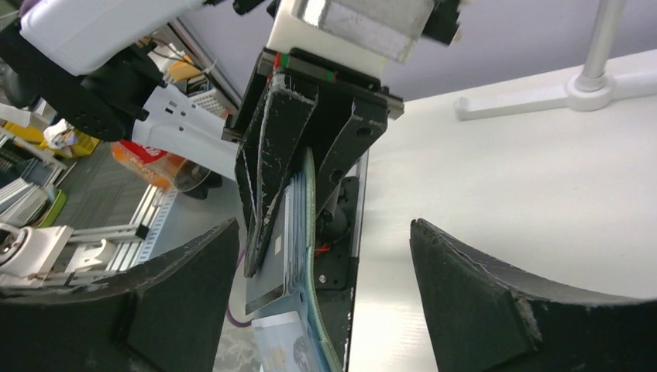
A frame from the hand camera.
Input: What's the distance to the spot at pixel 101,49 from the camera position? (in inches) Leave out the unit.
Output: 10.8
Input: Estimate how far from the lens the spot at pixel 173,48 is. (in inches) Leave out the unit.
Output: 25.2
Input: Estimate depth: the spot at pixel 262,18. (in inches) Leave out the unit.
Output: 23.0
